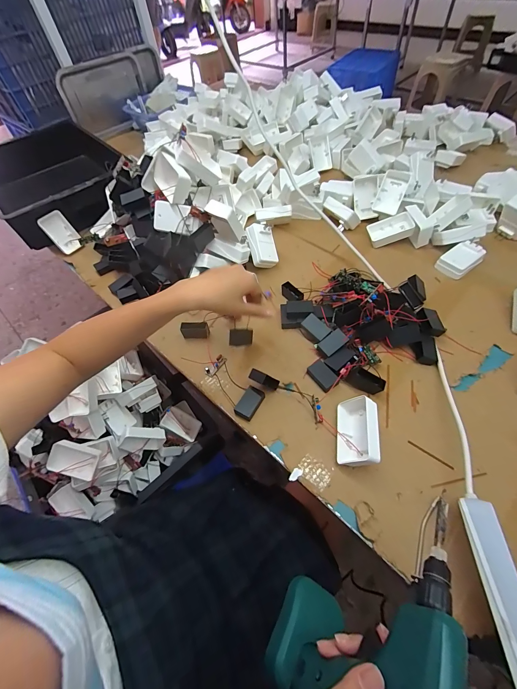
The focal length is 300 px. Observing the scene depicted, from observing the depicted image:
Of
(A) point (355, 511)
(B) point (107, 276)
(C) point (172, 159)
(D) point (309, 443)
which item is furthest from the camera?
(B) point (107, 276)

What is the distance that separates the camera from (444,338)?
1.704 ft

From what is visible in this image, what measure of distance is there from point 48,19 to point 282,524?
1.617 meters

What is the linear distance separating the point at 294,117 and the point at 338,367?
864 millimetres

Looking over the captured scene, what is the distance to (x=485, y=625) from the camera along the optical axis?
31.0 centimetres

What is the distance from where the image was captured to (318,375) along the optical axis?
492mm

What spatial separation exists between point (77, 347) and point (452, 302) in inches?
25.12

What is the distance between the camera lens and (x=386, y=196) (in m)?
0.687

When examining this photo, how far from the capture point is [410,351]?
1.672 feet

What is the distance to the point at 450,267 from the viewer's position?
1.956 ft

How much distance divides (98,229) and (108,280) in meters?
0.154

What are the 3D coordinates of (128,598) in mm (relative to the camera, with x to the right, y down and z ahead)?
(-112, 219, 255)

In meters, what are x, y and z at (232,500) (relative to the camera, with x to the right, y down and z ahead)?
(-0.050, 0.299, 0.566)

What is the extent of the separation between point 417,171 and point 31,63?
1.368m

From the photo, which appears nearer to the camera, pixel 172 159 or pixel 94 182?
pixel 172 159

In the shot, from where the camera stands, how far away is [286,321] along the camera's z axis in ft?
1.798

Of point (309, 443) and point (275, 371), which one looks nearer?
point (309, 443)

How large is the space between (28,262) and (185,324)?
2012mm

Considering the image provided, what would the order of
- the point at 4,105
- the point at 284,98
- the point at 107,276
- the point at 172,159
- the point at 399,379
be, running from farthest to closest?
the point at 4,105, the point at 284,98, the point at 107,276, the point at 172,159, the point at 399,379

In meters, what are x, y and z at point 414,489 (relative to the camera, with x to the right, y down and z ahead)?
(0.206, 0.192, 0.392)

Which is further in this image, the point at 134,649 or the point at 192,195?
the point at 192,195

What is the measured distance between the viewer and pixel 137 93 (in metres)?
1.136

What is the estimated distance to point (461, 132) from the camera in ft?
2.829
